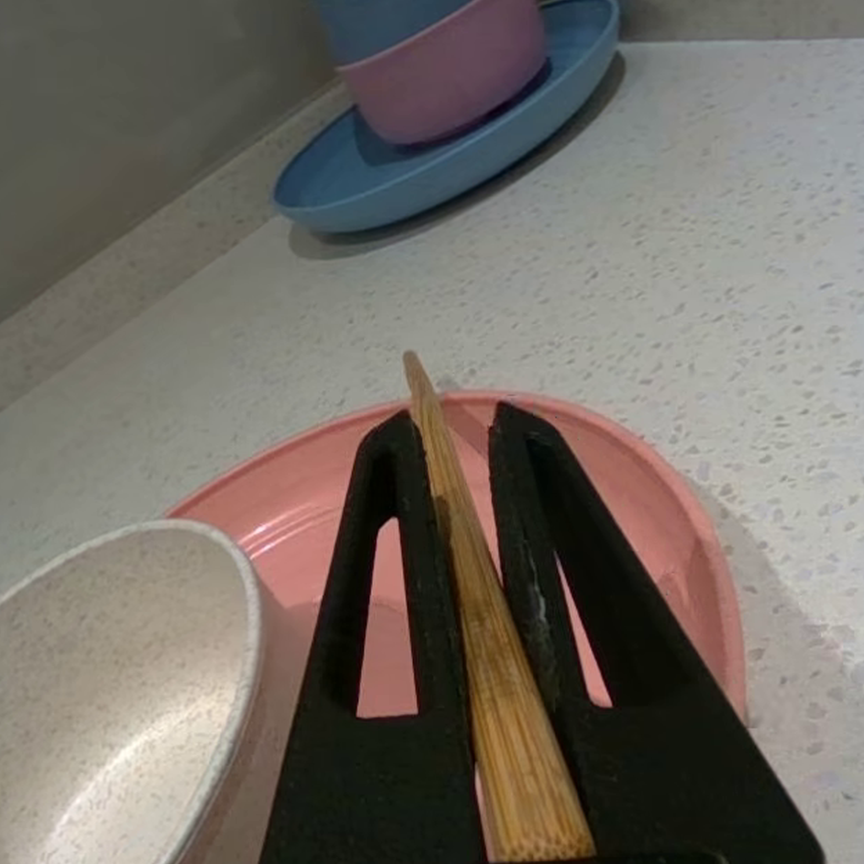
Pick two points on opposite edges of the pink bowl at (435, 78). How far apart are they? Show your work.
Real size ≈ 9.2 cm
Opposite edges: (365, 118), (542, 20)
Size in the image = √((542 − 365)² + (118 − 20)²) = 202 px
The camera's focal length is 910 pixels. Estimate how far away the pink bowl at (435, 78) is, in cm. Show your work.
Distance from the camera = focal length × real size ÷ size in the image = 910 × 9.2 ÷ 202 = 41.4 cm
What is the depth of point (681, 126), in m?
0.342
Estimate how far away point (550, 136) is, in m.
0.391
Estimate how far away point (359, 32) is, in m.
0.401
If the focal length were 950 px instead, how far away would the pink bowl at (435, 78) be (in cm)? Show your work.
Distance from the camera = focal length × real size ÷ size in the image = 950 × 9.2 ÷ 202 = 43.3 cm
